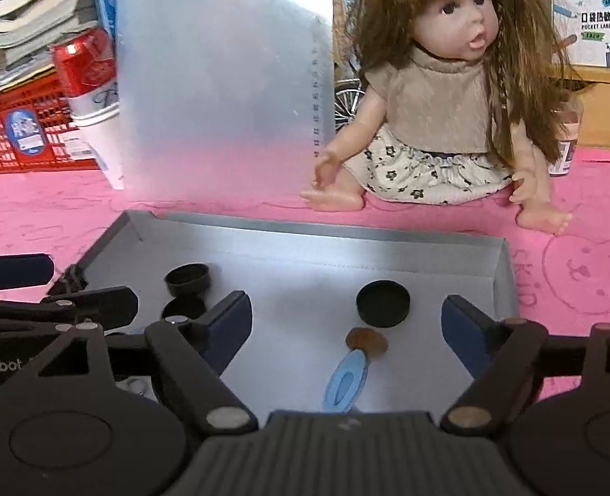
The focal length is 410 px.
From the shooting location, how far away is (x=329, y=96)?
339 millimetres

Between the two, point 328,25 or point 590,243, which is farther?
point 328,25

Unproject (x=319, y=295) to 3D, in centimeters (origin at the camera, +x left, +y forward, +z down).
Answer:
(-0.9, 27.1, 3.1)

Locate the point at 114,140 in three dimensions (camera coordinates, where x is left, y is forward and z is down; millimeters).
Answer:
(207, 399, -108)

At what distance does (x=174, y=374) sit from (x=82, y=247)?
0.35 meters

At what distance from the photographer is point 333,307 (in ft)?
0.86

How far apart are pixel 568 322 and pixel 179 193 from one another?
0.36 metres

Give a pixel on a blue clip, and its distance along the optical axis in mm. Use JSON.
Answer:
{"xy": [347, 381], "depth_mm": 212}

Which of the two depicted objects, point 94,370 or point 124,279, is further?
point 124,279

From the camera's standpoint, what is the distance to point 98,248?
0.31m

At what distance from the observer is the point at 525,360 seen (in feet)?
0.24

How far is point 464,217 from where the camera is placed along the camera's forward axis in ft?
1.02

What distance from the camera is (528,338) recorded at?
81 millimetres

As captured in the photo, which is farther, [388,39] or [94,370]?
[388,39]

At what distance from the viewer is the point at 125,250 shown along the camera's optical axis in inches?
13.15

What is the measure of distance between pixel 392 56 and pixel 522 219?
162mm

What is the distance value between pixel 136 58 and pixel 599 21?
17.96 inches

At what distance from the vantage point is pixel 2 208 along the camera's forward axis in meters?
0.47
